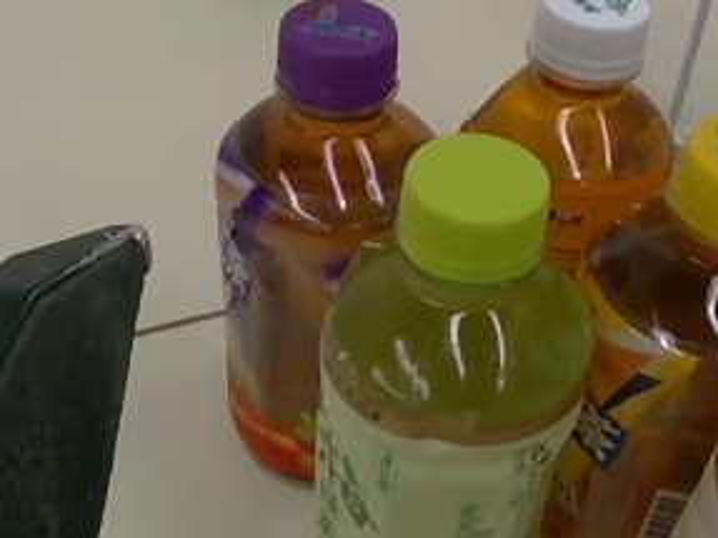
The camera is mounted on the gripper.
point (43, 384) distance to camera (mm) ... 76
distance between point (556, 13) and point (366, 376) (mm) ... 105
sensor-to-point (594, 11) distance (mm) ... 242
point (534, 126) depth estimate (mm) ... 261
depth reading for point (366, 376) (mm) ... 207
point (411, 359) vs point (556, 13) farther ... point (556, 13)
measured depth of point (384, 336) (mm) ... 206
